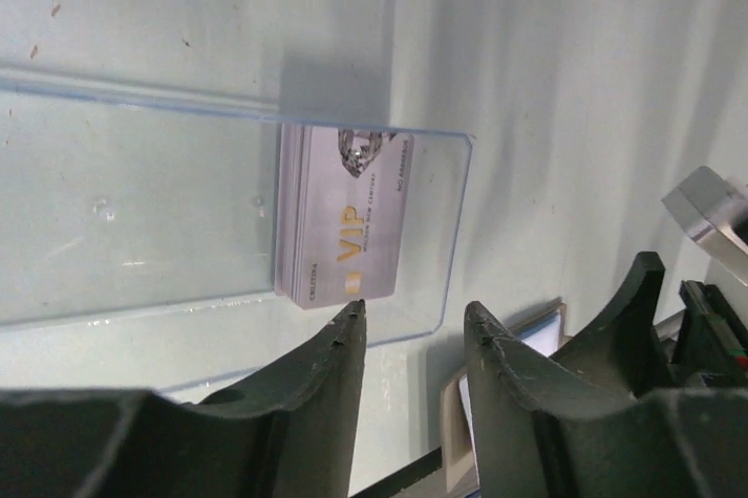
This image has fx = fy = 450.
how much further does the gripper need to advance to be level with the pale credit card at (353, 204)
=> 7.1 cm
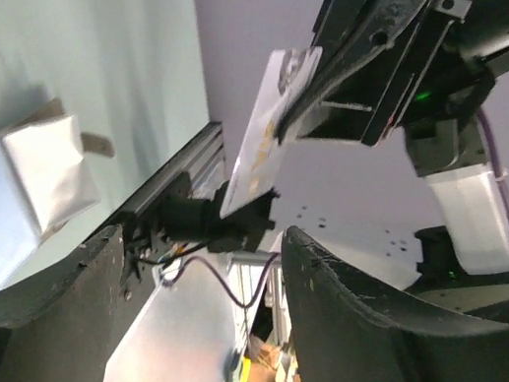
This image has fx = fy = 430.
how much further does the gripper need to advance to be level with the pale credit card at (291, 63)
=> 8.8 cm
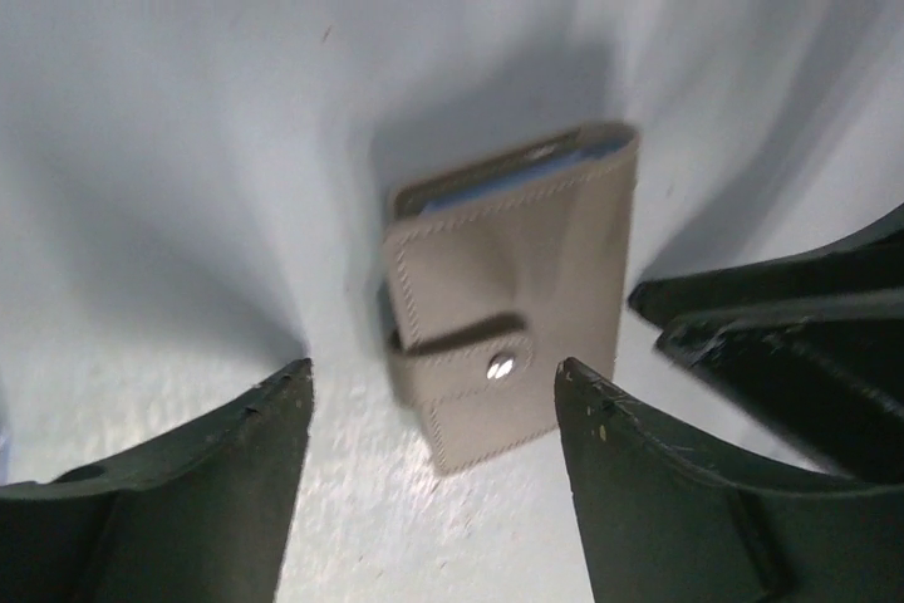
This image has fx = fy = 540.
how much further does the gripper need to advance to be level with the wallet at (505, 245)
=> 1.8 cm
